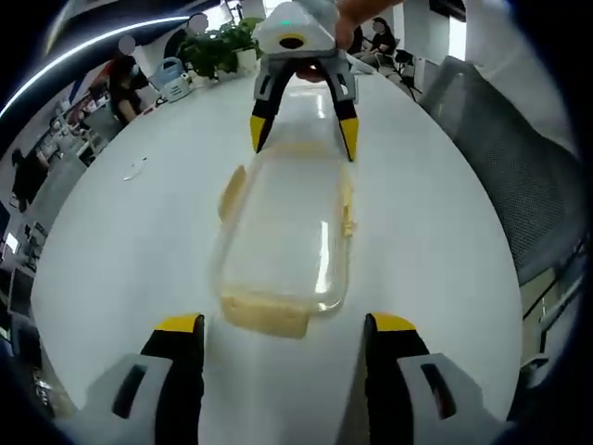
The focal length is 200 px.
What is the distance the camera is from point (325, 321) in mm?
124

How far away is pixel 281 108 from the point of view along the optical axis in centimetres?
32.6

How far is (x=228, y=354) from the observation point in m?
0.12

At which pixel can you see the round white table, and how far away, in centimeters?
(139, 232), 19.4 centimeters

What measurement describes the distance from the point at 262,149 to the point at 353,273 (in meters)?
0.19

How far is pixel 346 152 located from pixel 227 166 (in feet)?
0.49

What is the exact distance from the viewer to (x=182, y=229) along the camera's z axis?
7.31 inches

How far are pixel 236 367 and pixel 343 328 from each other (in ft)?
0.27

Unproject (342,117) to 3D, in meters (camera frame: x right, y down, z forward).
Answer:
(0.054, -0.118, 0.188)

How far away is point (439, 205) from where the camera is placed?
0.17 m

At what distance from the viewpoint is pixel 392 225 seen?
0.524ft

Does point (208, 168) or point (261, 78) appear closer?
point (261, 78)

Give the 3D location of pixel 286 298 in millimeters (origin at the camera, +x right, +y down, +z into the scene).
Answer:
(-5, 54, 136)

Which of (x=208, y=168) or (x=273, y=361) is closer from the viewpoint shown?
(x=273, y=361)

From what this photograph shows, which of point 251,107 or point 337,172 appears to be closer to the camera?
point 337,172

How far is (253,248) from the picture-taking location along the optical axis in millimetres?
163

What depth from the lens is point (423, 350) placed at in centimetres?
6.0

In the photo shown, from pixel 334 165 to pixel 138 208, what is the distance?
0.28 m
